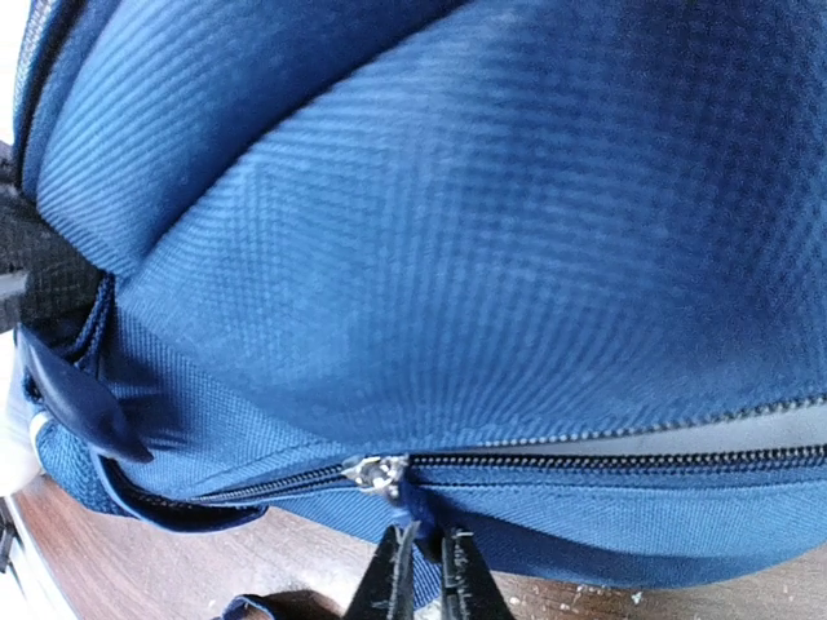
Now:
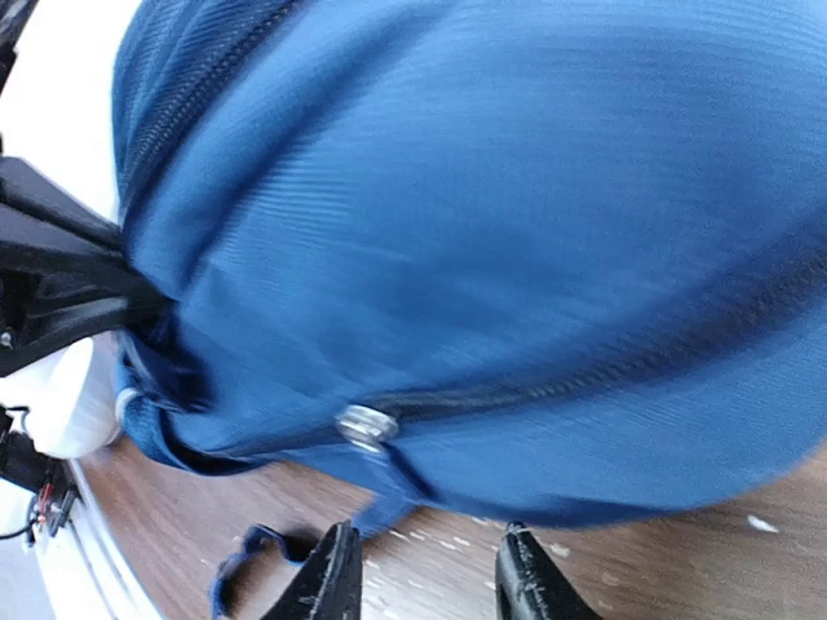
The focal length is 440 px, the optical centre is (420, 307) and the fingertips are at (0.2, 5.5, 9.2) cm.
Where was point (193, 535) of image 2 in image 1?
[154, 594]
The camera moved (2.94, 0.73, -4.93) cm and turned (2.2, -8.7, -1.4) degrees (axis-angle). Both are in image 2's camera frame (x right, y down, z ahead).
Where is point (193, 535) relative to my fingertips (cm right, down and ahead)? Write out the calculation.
Match in image 1: (154, 594)
Lens distortion: too large to triangulate
Depth ~ 22.6 cm
Right of the camera ~ -14.4 cm
Down from the camera ~ 14.4 cm
Offset = (right, down, depth) - fingertips = (-14.4, 14.4, 22.6) - (0.2, 5.5, 9.2) = (-14.6, 8.9, 13.4) cm
Between the fingers? no
